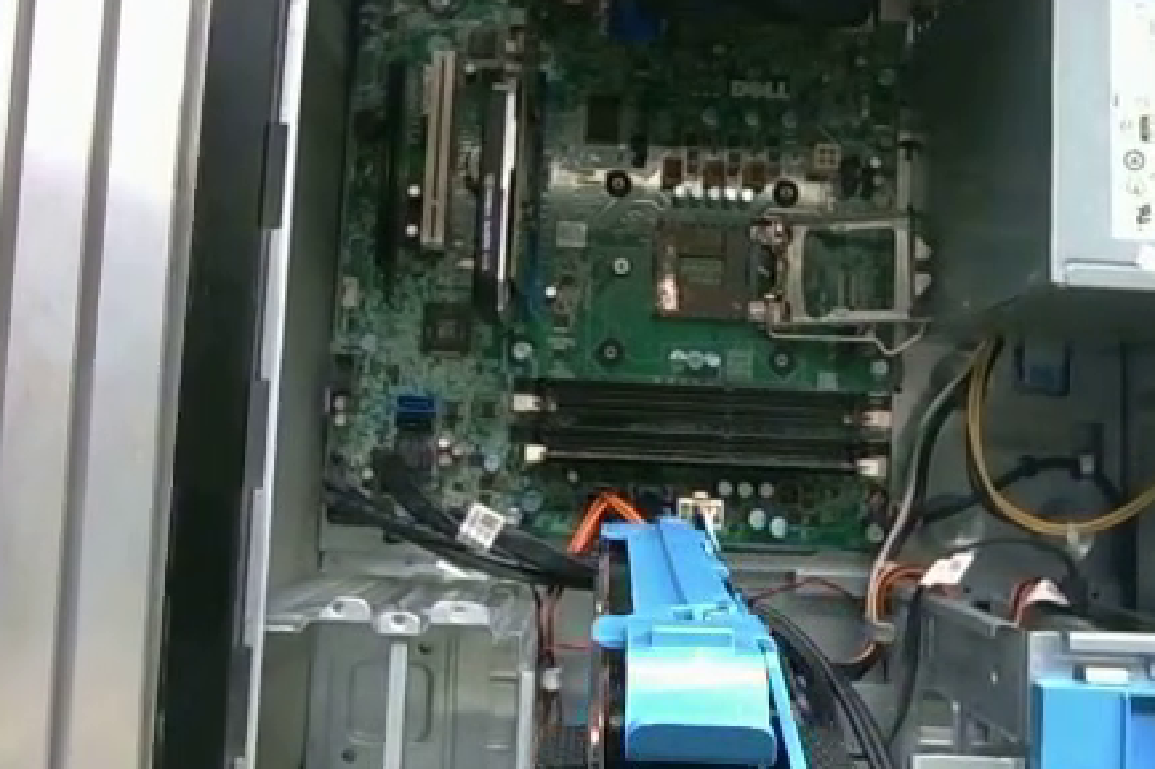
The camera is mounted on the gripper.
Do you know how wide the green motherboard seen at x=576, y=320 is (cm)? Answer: I'd estimate 24.2 centimeters.
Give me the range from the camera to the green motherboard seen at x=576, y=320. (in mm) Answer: Estimated at 461 millimeters.
